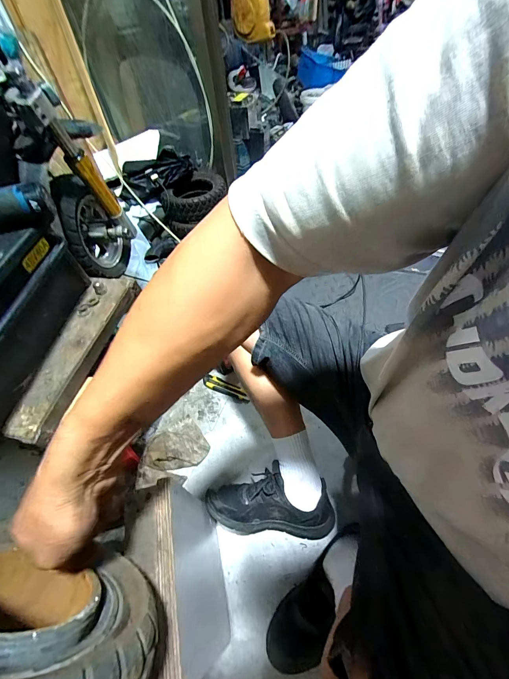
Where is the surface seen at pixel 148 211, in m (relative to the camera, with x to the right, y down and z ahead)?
(-0.408, -0.487, 1.177)

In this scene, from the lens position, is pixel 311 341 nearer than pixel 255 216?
No

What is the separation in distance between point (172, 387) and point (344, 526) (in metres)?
0.590

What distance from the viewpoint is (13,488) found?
0.743 meters

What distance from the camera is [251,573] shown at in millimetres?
579

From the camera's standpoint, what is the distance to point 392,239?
0.606 ft

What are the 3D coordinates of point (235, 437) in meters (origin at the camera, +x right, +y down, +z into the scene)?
(-0.049, 0.268, 0.768)

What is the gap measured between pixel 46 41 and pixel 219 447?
5.020 ft

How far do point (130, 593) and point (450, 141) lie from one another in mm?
426

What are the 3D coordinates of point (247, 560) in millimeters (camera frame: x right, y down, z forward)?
(-14, 481, 596)

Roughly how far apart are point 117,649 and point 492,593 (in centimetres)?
31.9

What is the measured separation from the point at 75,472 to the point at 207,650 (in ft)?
1.764

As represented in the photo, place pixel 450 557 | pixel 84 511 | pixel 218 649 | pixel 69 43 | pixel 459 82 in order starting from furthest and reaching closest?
pixel 69 43, pixel 218 649, pixel 450 557, pixel 84 511, pixel 459 82

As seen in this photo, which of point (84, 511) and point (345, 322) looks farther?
point (345, 322)

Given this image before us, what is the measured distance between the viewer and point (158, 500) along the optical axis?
393mm

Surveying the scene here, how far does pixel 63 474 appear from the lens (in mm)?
225

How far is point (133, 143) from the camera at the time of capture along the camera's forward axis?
128.4 centimetres

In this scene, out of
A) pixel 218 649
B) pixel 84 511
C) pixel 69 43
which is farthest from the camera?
pixel 69 43

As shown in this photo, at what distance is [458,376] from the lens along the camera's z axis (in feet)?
0.673

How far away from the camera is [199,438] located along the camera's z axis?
0.772m

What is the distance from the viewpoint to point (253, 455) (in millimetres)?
726

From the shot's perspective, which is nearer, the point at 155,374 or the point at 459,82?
the point at 459,82

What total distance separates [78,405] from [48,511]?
88 mm
